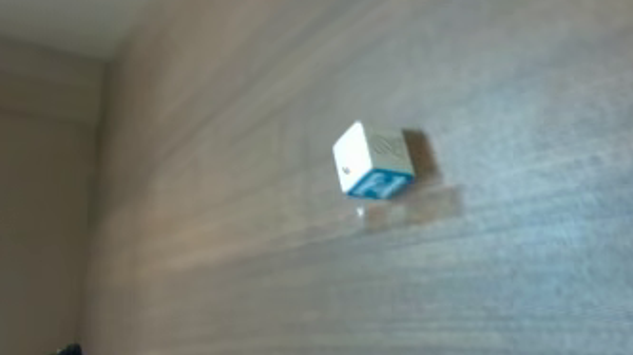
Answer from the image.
Does the baseball cube at (373, 160) fit in 6.4 cm of space side to side? True or false?
Answer: True
Find the depth of the baseball cube at (373, 160). Use cm.
Answer: Roughly 32.0 cm.
